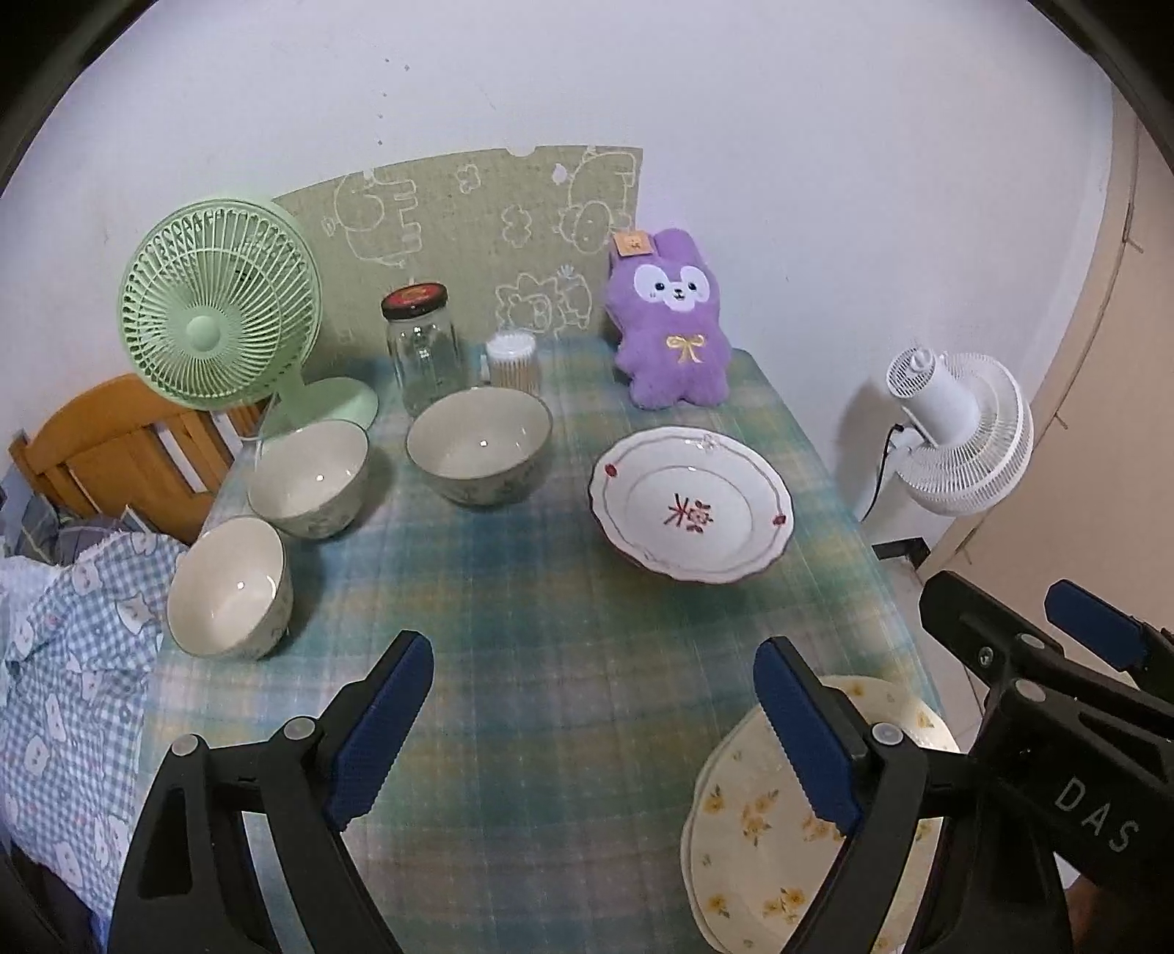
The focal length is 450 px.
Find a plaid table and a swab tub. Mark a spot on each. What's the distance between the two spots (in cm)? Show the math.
Plaid table: at (558, 662), depth ≈ 30.7 cm
Swab tub: at (513, 359), depth ≈ 44.9 cm
Gap across the image ≈ 27.2 cm
Depth gap = 44.9 − 30.7 = 14.2 cm
Distance = √(gap across the image² + depth gap²) = √(27.2² + 14.2²) = 30.7 cm
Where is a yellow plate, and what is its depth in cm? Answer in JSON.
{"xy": [756, 829], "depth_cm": 20.7}
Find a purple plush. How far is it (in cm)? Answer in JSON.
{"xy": [672, 323], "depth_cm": 45.3}
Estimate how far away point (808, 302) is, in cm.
56.8
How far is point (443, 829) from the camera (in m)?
0.223
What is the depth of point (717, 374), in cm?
48.4
